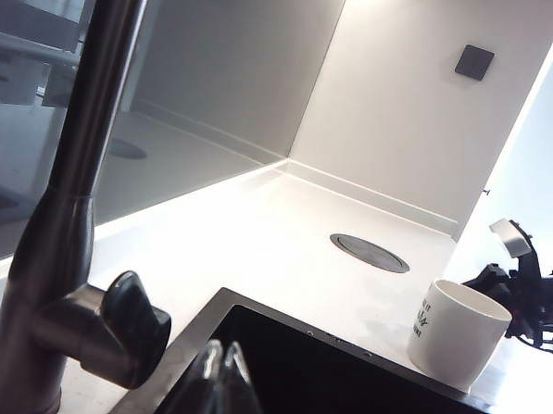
How far ahead of your fingertips is the mug at (456, 333), counting only the way the gripper faces? No need to be exact. Reply in plain English.
That'd be 26 cm.
Relative to my fingertips, how far to the side is the mug at (456, 333)? No need to be exact. Reply in plain English.
That's 21 cm to the right.
